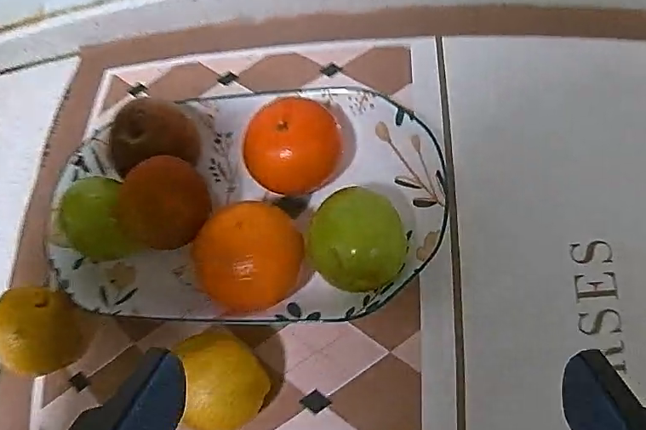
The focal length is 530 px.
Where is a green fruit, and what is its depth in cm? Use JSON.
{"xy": [358, 246], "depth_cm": 27.1}
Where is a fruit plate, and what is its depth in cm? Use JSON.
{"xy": [391, 154], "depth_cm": 33.9}
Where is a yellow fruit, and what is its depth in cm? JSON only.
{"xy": [226, 380], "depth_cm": 25.4}
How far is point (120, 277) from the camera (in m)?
0.323
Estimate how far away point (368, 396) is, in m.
0.289
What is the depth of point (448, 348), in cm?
29.7
